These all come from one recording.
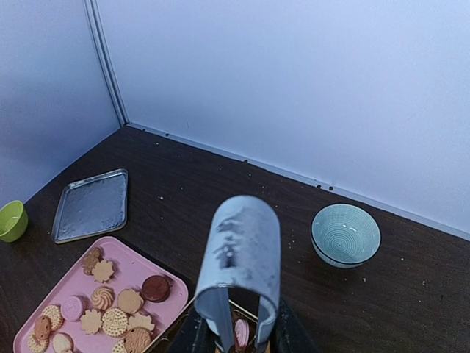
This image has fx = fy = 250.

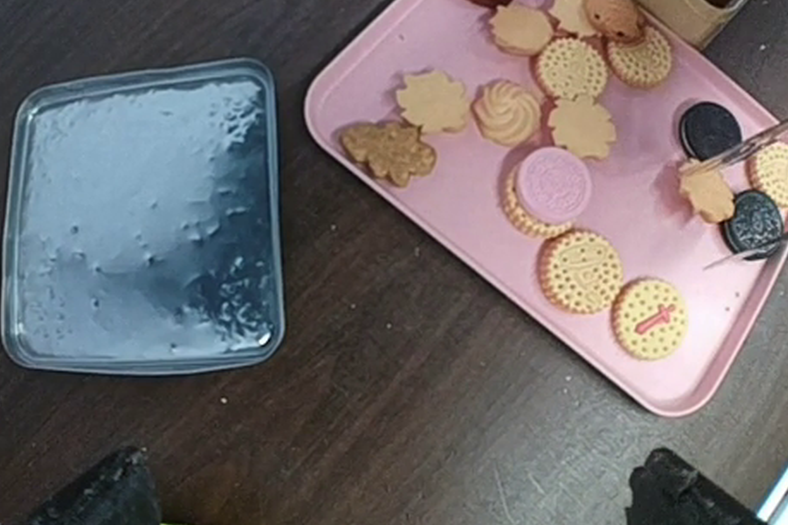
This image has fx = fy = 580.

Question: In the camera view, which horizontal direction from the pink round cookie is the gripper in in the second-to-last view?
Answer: right

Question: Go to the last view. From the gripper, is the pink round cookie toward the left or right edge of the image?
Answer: right

